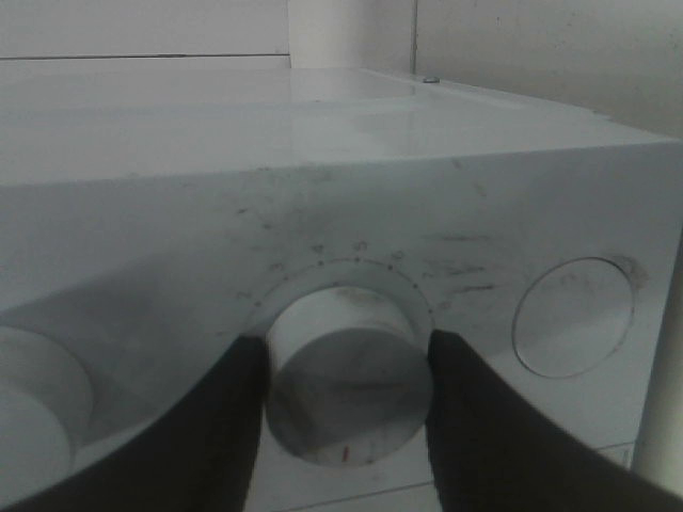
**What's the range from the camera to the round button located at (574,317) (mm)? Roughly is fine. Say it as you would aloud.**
one hundred forty millimetres

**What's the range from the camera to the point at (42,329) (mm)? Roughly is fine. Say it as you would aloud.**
one hundred ten millimetres

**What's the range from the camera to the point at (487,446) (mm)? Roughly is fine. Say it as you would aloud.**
seventy-eight millimetres

